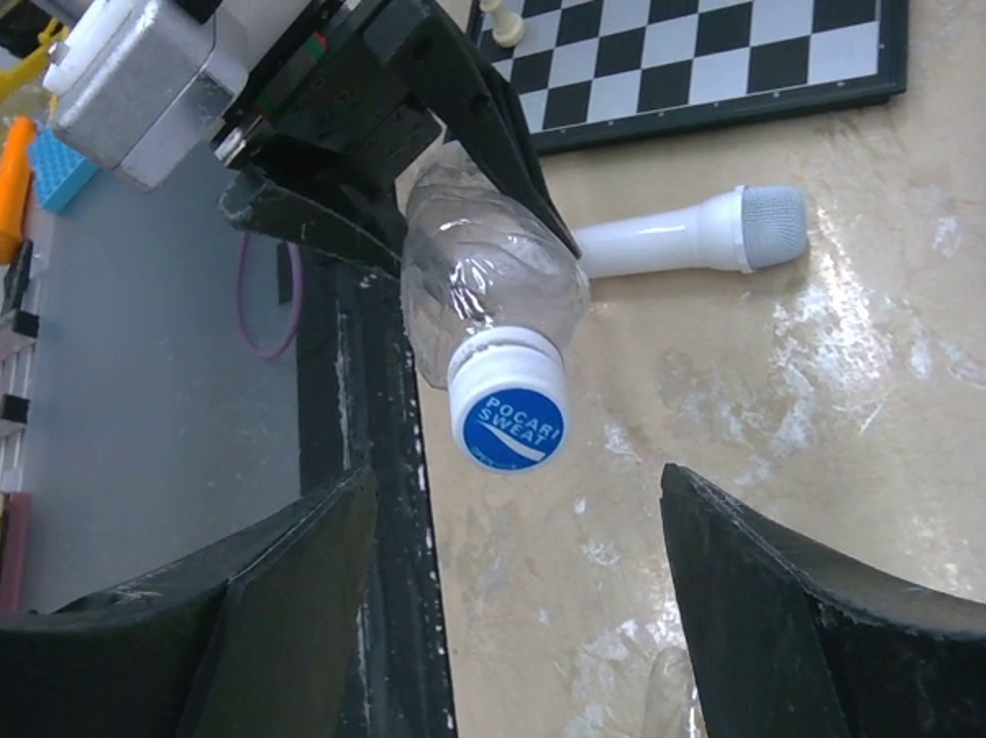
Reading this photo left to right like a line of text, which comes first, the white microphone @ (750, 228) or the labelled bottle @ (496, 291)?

the labelled bottle

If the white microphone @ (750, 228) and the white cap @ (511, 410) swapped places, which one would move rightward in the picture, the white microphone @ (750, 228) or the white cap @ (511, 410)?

the white cap

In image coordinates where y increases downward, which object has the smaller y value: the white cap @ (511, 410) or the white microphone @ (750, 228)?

the white microphone

